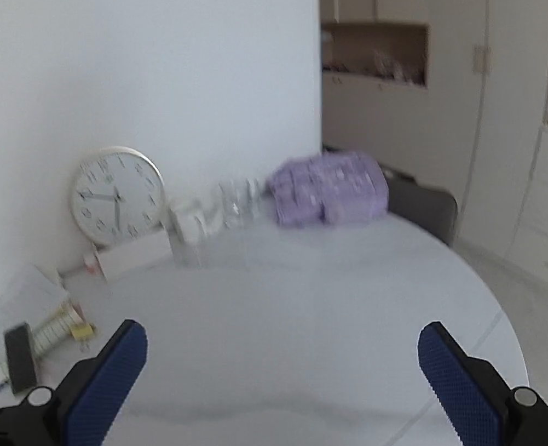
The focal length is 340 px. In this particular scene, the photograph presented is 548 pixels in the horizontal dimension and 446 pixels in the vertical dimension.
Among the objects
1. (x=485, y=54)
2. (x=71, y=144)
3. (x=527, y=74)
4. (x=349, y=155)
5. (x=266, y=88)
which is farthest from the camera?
(x=485, y=54)

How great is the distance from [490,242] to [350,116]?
144.1 cm

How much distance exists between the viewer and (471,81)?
166.9 centimetres

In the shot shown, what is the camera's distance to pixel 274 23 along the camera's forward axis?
90.9 cm

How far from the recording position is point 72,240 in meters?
0.779

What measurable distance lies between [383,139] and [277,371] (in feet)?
7.204

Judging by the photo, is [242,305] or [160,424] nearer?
[160,424]

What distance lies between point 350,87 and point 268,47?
1718 mm

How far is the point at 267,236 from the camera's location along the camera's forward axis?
932mm

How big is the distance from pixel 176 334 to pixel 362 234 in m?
0.557

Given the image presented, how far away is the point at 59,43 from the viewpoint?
0.576 m

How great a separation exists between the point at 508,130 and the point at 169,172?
184.4 centimetres

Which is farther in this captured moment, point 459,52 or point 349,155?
point 459,52

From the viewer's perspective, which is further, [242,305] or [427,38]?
[427,38]

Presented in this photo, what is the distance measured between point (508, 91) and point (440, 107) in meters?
0.493

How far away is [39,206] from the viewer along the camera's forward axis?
0.688 metres

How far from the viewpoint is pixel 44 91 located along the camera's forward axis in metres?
0.598

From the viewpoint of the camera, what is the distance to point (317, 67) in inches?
42.79

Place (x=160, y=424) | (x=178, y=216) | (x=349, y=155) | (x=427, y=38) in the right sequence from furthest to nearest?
1. (x=427, y=38)
2. (x=349, y=155)
3. (x=178, y=216)
4. (x=160, y=424)

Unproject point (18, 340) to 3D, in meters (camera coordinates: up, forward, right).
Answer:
(-0.240, 0.533, -0.543)

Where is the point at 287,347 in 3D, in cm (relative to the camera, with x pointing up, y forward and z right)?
(-22.9, 59.9, 2.5)

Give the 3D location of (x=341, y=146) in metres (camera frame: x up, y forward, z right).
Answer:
(0.646, 2.767, 0.563)

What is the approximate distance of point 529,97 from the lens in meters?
1.406
